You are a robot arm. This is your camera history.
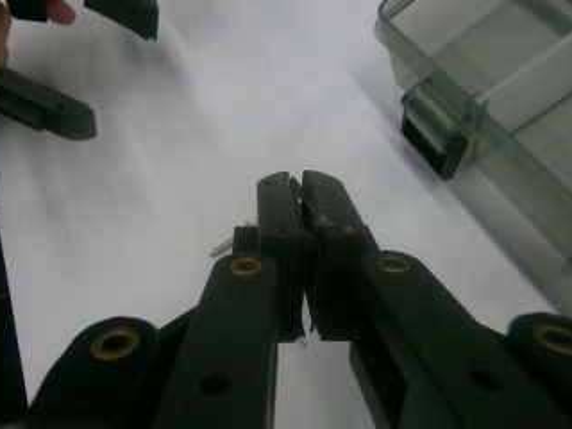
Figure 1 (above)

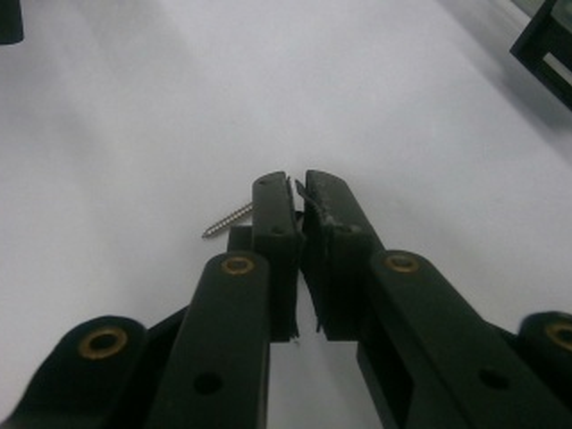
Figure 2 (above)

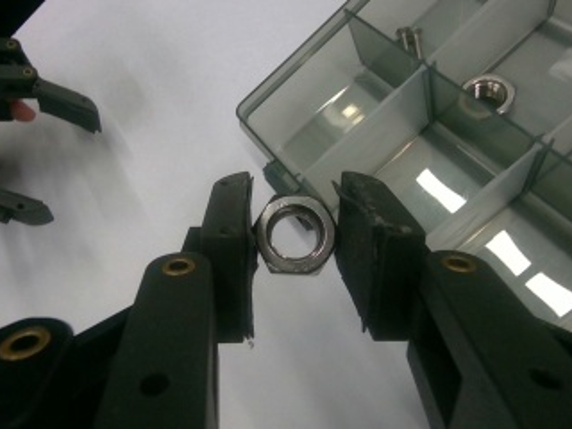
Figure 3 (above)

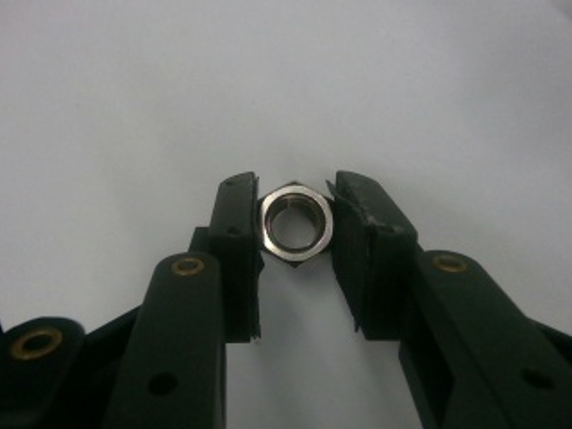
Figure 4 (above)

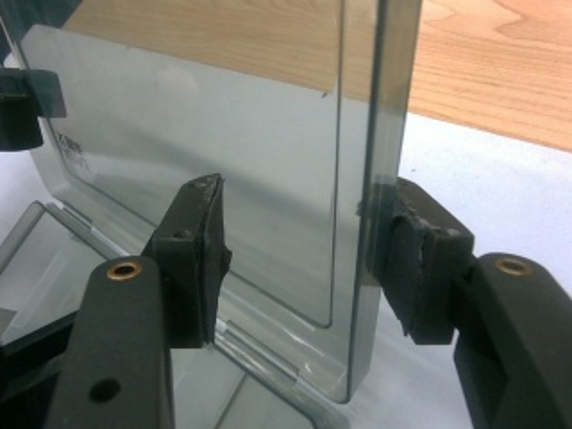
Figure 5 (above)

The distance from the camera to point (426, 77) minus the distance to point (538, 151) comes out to 6.1 centimetres.
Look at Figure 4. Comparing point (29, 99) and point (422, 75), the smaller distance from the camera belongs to point (422, 75).
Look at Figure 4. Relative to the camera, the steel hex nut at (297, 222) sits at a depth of 10.1 centimetres.
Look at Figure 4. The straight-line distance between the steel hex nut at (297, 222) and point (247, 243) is 2.9 centimetres.
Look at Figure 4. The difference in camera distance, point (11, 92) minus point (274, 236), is 5.5 centimetres.
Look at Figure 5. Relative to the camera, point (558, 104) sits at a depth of 18.5 centimetres.
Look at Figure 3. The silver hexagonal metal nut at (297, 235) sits 18.7 centimetres from the camera.
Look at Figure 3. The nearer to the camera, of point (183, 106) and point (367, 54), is point (367, 54).
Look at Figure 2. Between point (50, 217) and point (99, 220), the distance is 2.0 centimetres.
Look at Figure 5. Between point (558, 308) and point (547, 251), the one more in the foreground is point (558, 308).
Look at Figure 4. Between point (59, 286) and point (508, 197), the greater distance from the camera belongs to point (59, 286).
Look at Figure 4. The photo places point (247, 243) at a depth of 7.5 centimetres.
